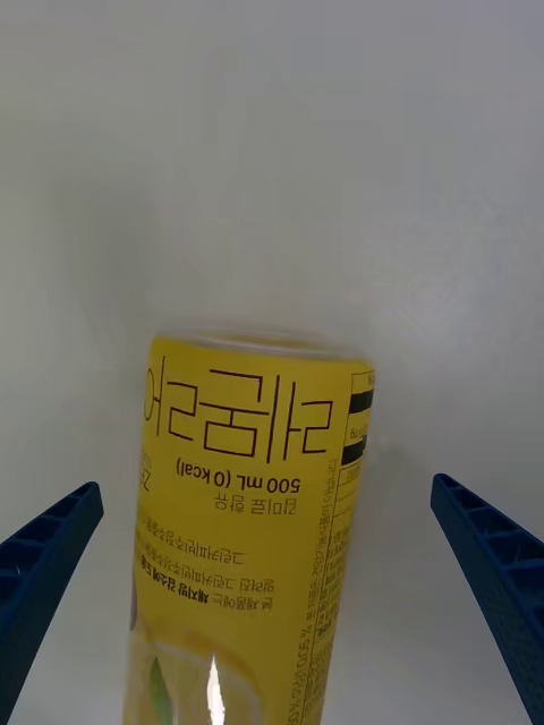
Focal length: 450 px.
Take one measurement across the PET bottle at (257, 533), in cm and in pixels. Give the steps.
Real size ≈ 5.7 cm
Edges: (136, 526), (350, 540)
Size in pixels = √((350 - 136)² + (540 - 526)²) = 214 px
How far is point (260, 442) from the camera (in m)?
0.098
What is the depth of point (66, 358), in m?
0.164
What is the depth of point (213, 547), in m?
0.103
